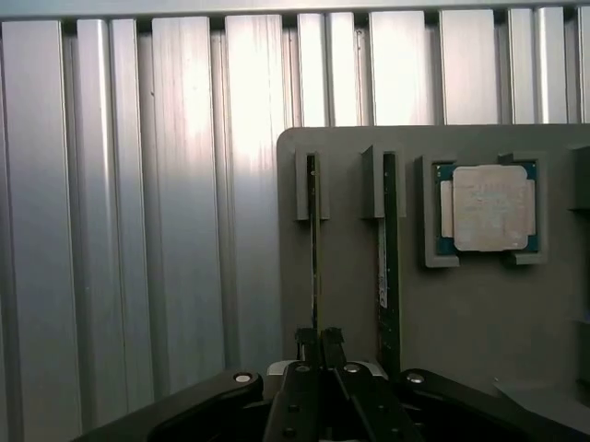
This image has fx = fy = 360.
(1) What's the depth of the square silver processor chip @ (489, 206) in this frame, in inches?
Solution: 7.1 in
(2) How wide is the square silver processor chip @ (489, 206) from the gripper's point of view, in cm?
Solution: 4.3 cm
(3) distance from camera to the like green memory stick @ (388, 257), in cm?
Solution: 17.5 cm
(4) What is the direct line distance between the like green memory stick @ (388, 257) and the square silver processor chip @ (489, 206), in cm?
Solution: 5.8 cm
